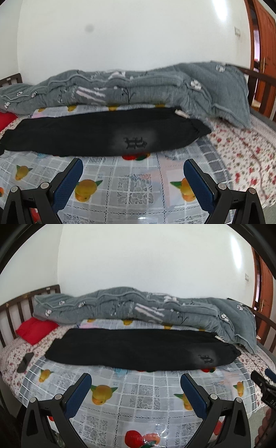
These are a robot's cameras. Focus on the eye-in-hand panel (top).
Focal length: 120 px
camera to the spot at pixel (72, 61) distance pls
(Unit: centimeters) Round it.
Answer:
around 84 centimeters
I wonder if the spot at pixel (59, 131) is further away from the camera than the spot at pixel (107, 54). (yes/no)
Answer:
no
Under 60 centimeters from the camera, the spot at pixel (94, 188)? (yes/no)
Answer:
yes
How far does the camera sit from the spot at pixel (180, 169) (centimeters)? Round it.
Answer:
around 28 centimeters
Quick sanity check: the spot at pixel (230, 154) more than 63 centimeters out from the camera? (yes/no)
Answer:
no
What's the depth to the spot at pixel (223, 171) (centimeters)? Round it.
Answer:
around 25 centimeters
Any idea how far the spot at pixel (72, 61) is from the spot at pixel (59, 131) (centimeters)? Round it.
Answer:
around 70 centimeters
